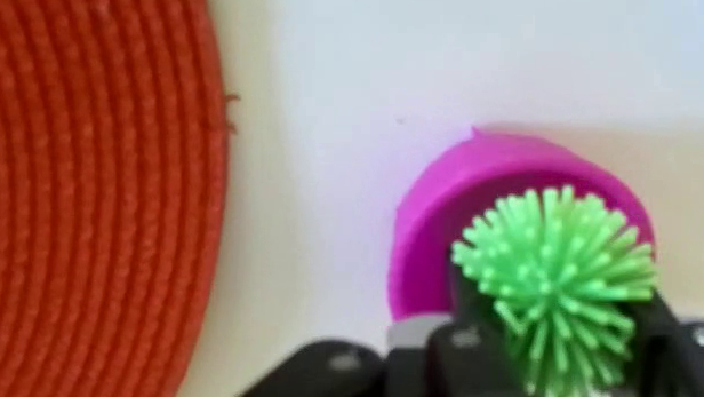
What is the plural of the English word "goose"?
Geese
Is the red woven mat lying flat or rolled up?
Lying flat
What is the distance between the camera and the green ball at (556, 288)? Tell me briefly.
13.8 cm or so.
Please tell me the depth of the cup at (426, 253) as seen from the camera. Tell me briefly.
Estimated at 18.3 cm.
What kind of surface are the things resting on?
They are on a plain white surface.
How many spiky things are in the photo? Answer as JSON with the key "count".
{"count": 1}
